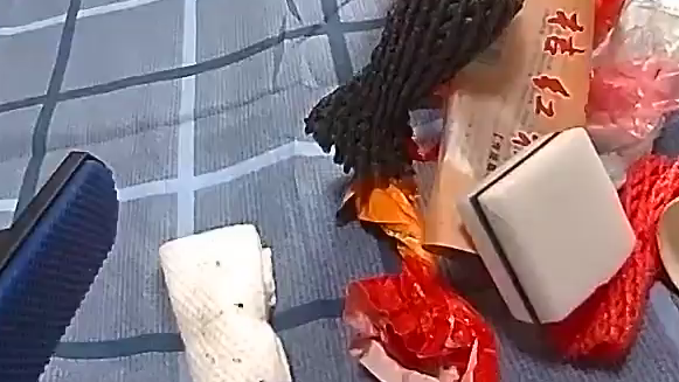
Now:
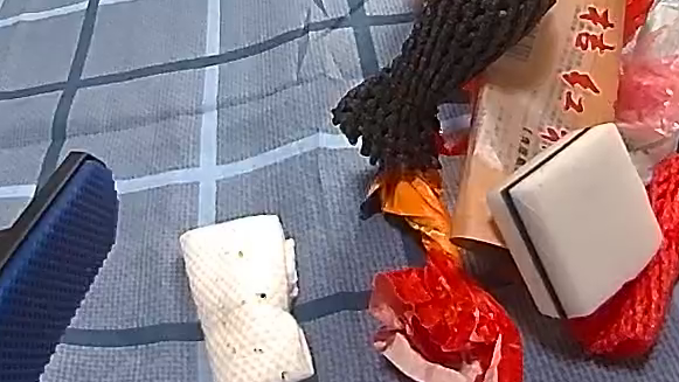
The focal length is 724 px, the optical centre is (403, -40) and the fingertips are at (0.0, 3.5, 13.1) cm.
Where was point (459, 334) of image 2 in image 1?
[435, 341]
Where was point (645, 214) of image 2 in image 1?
[617, 217]
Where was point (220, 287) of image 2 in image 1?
[198, 298]
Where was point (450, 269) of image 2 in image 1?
[425, 275]
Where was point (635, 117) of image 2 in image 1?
[608, 119]
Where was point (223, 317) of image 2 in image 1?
[202, 327]
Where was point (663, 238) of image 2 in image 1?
[636, 241]
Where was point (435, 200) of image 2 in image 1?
[409, 206]
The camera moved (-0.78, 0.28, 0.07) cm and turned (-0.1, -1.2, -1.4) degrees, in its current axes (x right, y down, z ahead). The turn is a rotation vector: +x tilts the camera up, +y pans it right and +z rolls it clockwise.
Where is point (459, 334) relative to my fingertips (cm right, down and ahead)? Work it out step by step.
In image 1: (435, 341)
Lens distortion: too large to triangulate
Estimated depth ≈ 24.6 cm
Right of the camera ≈ 2.1 cm
Down from the camera ≈ 14.1 cm
Offset = (right, down, depth) - fingertips = (2.1, 14.1, 24.6) - (0.0, 3.5, 13.1) = (2.1, 10.6, 11.5) cm
If I closed now, would that point be between the fingertips? no
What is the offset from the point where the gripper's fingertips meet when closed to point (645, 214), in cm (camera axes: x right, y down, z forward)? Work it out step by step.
In image 1: (617, 217)
Lens distortion: too large to triangulate
Estimated depth ≈ 25.2 cm
Right of the camera ≈ 9.2 cm
Down from the camera ≈ 9.7 cm
Offset = (right, down, depth) - fingertips = (9.2, 9.7, 25.2) - (0.0, 3.5, 13.1) = (9.2, 6.2, 12.1) cm
If I closed now, would that point be between the fingertips? no
